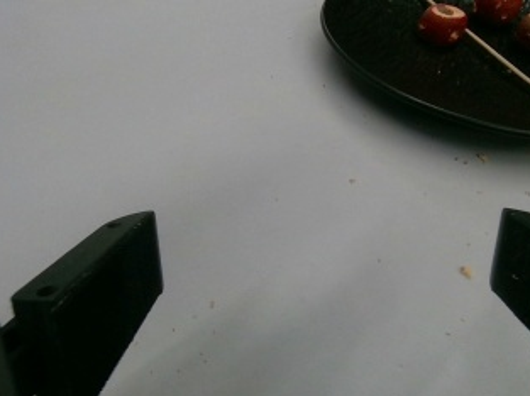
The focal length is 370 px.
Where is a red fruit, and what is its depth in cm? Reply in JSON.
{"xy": [444, 21], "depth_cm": 22.7}
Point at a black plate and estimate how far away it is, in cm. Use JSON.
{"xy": [452, 82], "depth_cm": 21.1}
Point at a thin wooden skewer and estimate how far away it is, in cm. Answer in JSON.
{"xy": [483, 44], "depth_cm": 23.7}
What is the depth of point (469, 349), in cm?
12.4
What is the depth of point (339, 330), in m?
0.127
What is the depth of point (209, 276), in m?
0.138
